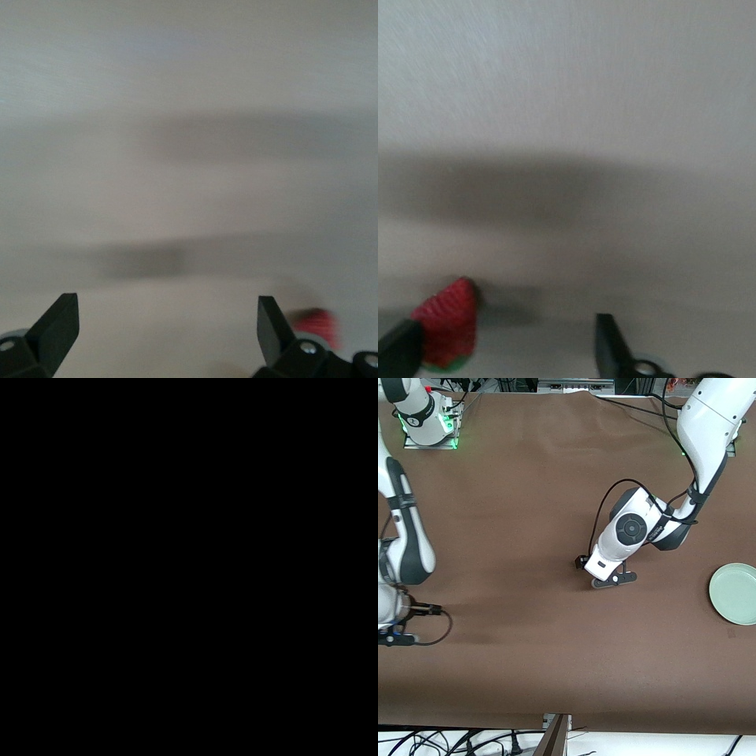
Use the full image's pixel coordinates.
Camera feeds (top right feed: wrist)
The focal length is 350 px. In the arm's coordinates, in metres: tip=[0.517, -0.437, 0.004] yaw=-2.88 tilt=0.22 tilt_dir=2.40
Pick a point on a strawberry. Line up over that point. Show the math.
Strawberry: at (447, 327)
Where the gripper would land: (507, 317)
Offset right in the image ≈ -0.024 m
Offset up in the image ≈ 0.015 m, ignoring height (the point only appears below the landing spot because of the viewpoint)
Image right, in the arm's axes = (cos(yaw), sin(yaw)) = (cos(-2.88), sin(-2.88)) = (-0.966, -0.259)
Image up, in the arm's axes = (-sin(yaw), cos(yaw)) = (0.259, -0.966)
Move = offset right * image right + offset up * image up = -0.024 * (-0.966, -0.259) + 0.015 * (0.259, -0.966) = (0.027, -0.008) m
Target = tip + move = (0.517, -0.437) + (0.027, -0.008) = (0.544, -0.445) m
Distance to move = sqrt(0.027^2 + (-0.008)^2) = 0.028 m
Lined up before the move (within 0.02 m)? 0.028 >= 0.02, so no
